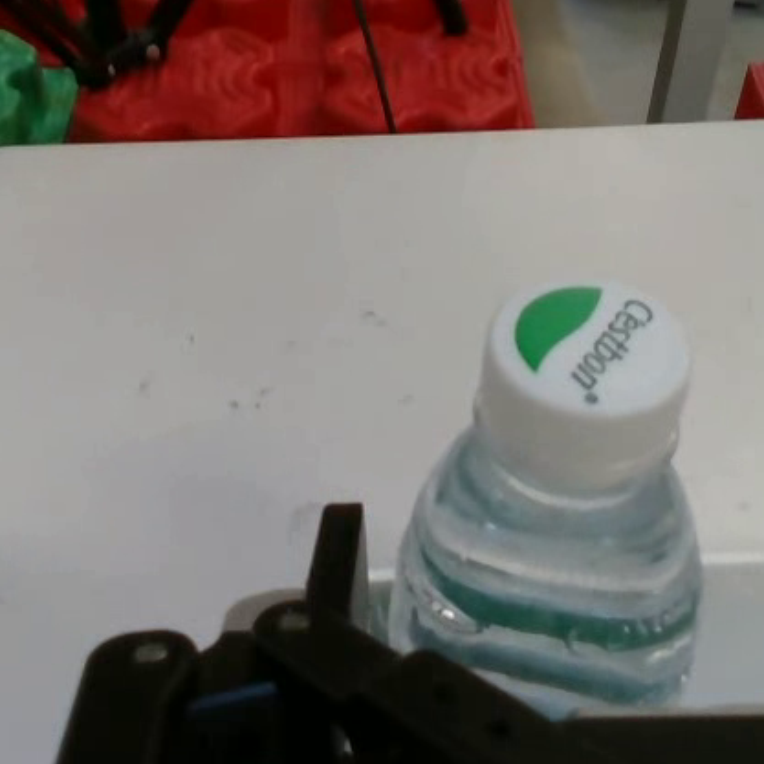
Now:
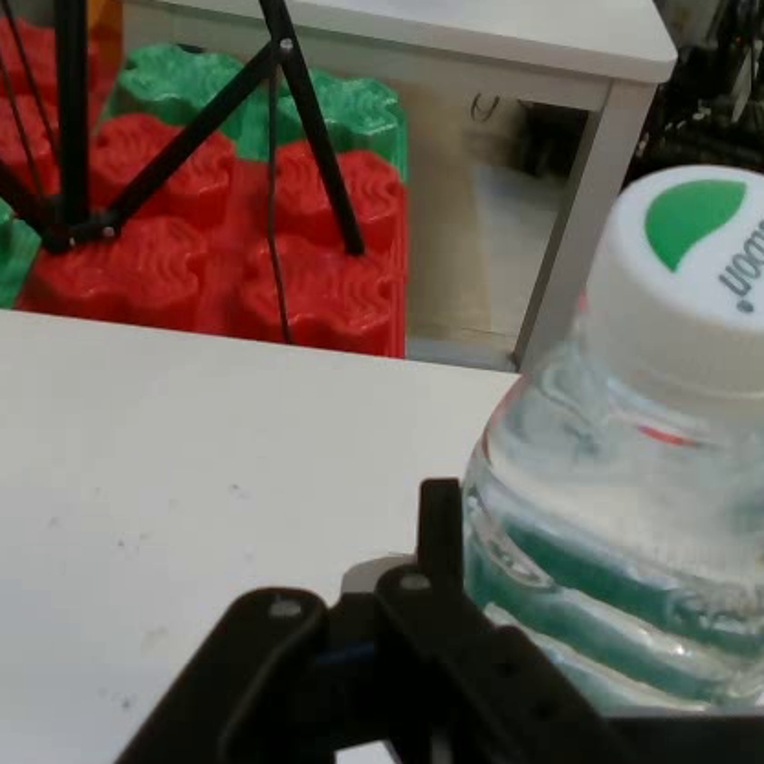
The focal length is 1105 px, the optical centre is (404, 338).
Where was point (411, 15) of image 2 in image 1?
out of view
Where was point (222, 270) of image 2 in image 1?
[297, 85]
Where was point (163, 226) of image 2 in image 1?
[218, 39]
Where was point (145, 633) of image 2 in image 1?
[288, 514]
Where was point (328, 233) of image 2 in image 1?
[420, 15]
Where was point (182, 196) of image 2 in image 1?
[233, 3]
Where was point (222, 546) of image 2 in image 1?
[368, 391]
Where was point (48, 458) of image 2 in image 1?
[121, 314]
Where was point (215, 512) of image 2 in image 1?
[349, 349]
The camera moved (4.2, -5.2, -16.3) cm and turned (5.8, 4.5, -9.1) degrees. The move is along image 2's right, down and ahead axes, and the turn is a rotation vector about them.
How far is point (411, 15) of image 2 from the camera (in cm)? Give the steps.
Match in image 1: out of view, so can't triangulate
Depth ≈ 116.0 cm
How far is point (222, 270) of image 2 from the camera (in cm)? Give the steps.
Match in image 1: (297, 85)
Lens distortion: small
Without the rotation = (297, 85) rotated by (-5.8, -4.5, 9.1) degrees = (244, 178)
Disparity in y = 178 - 270 = -92 px
Pixels from centre = 178 - 338 = -160 px
Depth = (focal length × move down - pixels from centre × move ahead) / disparity = (1105 × (-5.2) - (-160) × (-16.3)) / (-92) = (-5746 - 2608) / (-92) = -8354 / (-92) = 90.8 cm
